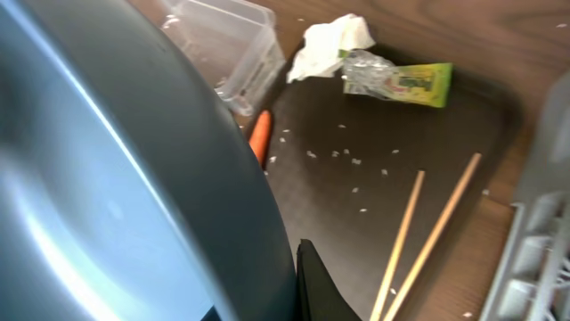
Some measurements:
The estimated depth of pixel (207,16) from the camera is 480 mm.
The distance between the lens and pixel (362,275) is 335 mm.
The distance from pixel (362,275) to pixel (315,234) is 73 mm.
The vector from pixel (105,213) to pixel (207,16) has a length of 434 mm.
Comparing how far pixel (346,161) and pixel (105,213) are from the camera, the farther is pixel (346,161).
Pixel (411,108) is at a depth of 371 mm.
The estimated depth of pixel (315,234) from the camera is 365 mm.
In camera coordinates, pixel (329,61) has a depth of 408 mm.
